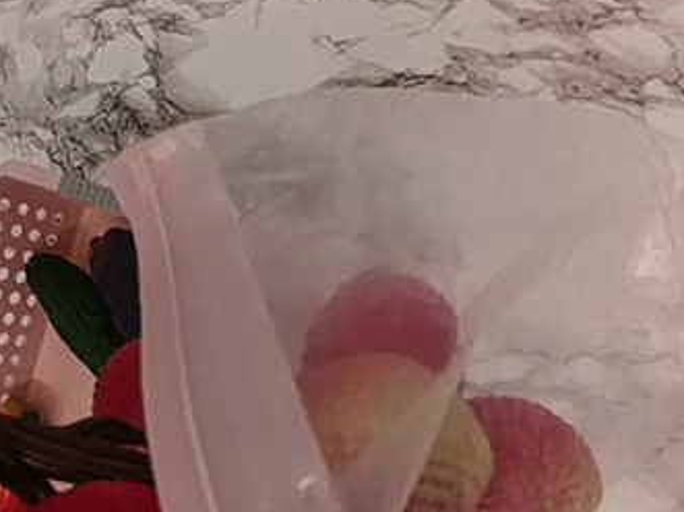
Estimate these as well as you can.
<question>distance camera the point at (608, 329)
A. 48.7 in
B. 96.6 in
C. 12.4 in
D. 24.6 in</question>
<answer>C. 12.4 in</answer>
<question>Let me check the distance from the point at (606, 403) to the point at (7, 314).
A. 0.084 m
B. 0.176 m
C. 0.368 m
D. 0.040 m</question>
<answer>C. 0.368 m</answer>
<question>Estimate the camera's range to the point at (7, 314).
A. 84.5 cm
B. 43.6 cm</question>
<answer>B. 43.6 cm</answer>
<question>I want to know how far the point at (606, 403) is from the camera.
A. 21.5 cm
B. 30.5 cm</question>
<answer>B. 30.5 cm</answer>
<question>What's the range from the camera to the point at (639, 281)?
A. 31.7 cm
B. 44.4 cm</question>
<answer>A. 31.7 cm</answer>
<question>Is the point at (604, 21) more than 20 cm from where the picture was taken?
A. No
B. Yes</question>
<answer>B. Yes</answer>
